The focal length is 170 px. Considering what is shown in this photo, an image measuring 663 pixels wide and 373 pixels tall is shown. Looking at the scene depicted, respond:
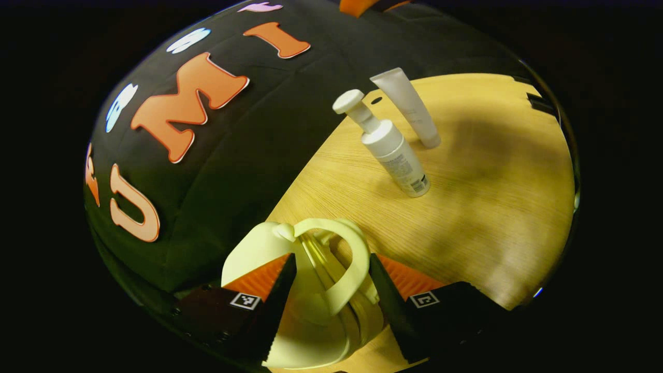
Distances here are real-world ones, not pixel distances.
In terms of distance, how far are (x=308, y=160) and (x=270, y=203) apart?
24.5 cm

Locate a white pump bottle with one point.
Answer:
[397, 155]

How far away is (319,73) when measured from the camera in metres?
0.48

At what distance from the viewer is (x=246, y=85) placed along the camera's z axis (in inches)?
15.97

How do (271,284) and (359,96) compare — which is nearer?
(271,284)

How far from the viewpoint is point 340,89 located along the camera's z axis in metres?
0.55

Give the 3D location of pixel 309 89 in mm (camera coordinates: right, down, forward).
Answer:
(-82, -440, 531)

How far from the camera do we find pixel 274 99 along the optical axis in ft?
1.60

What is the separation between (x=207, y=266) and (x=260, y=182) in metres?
0.52

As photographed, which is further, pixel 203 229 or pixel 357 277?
pixel 203 229

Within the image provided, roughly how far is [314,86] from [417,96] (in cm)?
49.0

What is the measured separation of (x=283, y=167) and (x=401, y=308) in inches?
23.89

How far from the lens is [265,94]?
46.1 cm

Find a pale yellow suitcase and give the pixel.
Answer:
[257, 248]

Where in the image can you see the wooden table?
[492,207]

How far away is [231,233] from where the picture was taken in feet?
1.83

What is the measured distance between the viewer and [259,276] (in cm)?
9.9

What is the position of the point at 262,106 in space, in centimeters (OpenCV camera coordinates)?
(-23.7, -32.8, 47.6)

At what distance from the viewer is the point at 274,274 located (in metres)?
0.11

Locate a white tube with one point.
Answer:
(409, 106)

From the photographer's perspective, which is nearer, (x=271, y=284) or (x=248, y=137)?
(x=271, y=284)
